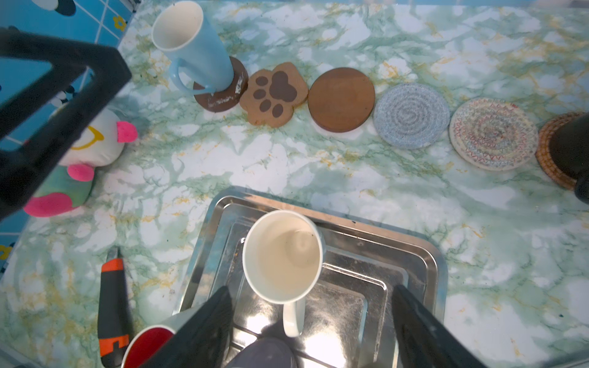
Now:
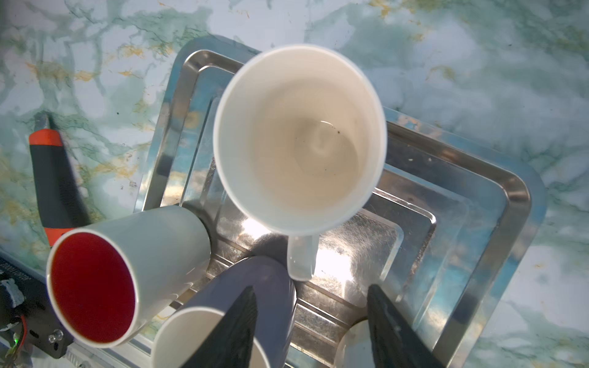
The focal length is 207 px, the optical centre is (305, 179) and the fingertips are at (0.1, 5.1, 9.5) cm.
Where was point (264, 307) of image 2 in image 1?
out of view
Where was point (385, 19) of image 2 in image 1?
[330, 168]
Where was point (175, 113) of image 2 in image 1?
[208, 236]
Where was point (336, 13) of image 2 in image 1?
[303, 168]
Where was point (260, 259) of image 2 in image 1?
[267, 340]
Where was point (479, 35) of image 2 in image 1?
[381, 171]
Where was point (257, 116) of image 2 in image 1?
[261, 240]
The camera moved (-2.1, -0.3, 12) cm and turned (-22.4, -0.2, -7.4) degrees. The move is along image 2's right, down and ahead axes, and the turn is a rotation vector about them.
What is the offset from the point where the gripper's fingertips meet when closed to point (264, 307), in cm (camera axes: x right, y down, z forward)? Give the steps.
In image 1: out of view, so can't triangulate
Estimated depth ≈ 14.7 cm
Right of the camera ≈ -2.9 cm
Down from the camera ≈ 8.5 cm
From the fingertips = (right, down, depth) - fingertips = (-2.9, 8.5, 14.7) - (0.1, 5.1, 9.5) = (-3.0, 3.4, 5.2) cm
Between the fingers? no
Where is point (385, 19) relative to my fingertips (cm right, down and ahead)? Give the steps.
In image 1: (330, 168)
Lens distortion: small, but non-square pixels can throw off triangulation
Estimated depth ≈ 18.5 cm
Right of the camera ≈ 7.1 cm
Down from the camera ≈ -13.5 cm
From the fingertips = (right, down, depth) - fingertips = (7.1, -13.5, 18.5) - (0.1, 5.1, 9.5) = (7.0, -18.6, 9.0) cm
Between the fingers? no
